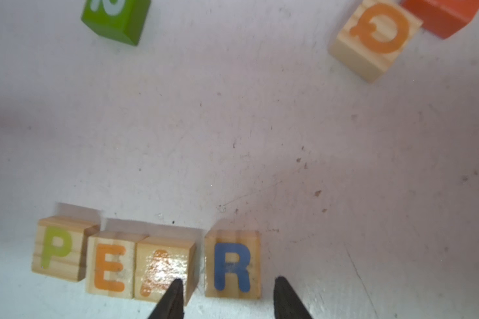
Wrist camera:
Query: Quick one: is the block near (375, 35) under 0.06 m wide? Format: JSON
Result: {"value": true}
